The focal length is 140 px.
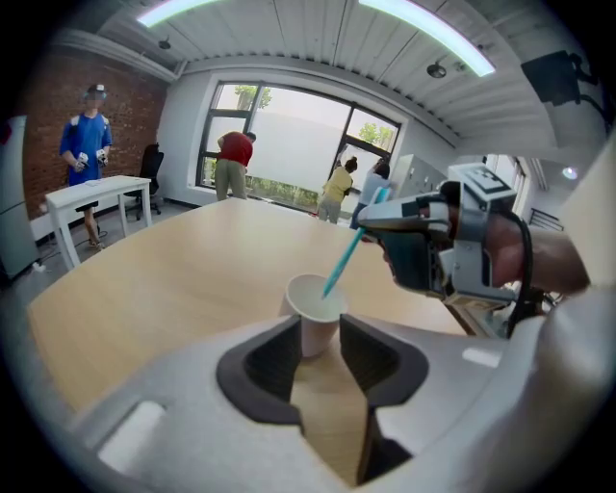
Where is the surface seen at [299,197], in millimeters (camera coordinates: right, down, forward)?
(-229, -826, 2474)

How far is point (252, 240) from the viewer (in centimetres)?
42.5

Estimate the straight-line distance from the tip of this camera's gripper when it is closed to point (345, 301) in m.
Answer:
0.065

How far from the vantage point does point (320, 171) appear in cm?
229.1

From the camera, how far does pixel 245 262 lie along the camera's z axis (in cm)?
32.1

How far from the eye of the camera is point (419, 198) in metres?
0.132

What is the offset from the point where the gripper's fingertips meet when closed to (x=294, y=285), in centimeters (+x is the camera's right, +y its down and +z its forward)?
(-3.1, -0.4, 6.2)

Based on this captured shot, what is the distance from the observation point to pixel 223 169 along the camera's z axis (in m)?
1.586

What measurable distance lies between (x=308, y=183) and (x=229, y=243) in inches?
89.15

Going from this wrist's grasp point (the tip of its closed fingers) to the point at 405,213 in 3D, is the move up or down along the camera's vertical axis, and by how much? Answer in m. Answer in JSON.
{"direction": "up", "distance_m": 0.087}

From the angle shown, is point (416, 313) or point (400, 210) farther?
point (416, 313)

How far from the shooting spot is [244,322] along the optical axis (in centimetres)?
19.2

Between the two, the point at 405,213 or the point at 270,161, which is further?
the point at 270,161

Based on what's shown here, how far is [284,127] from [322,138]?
661mm

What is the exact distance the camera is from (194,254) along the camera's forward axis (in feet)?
0.917

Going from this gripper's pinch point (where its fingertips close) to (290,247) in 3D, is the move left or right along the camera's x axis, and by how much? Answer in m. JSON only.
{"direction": "left", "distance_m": 0.079}

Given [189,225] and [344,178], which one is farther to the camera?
[344,178]

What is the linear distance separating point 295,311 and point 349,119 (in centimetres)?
282.6

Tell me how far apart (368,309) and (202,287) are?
33.5 cm

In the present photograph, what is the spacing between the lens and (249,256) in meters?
0.346

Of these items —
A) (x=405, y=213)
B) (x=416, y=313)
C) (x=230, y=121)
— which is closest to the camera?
(x=405, y=213)

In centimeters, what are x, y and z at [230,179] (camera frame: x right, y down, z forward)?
(-109.0, -86.5, 168.0)

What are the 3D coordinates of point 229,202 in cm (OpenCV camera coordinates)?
(-44.6, -22.6, 70.0)

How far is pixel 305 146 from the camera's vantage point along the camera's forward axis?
2122mm

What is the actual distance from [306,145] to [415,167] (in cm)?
168.5

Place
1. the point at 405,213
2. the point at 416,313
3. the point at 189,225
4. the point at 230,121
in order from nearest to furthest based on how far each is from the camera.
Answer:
the point at 405,213 < the point at 416,313 < the point at 189,225 < the point at 230,121

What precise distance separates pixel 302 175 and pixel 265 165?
675 mm
